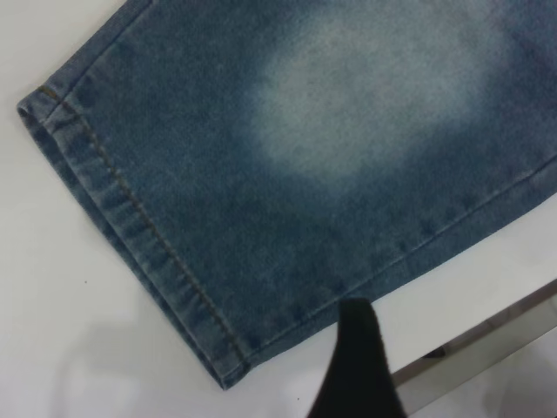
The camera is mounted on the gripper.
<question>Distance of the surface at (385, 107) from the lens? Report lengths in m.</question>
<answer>The camera is 0.267 m from the surface at (385, 107).</answer>
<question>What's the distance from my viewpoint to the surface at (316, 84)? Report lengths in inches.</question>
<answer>Approximately 10.3 in.</answer>
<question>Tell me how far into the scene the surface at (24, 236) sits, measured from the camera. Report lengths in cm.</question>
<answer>The surface at (24, 236) sits about 24.1 cm away.</answer>
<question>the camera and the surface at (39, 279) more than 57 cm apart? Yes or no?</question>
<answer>No.</answer>
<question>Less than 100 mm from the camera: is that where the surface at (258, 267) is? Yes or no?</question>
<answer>No.</answer>
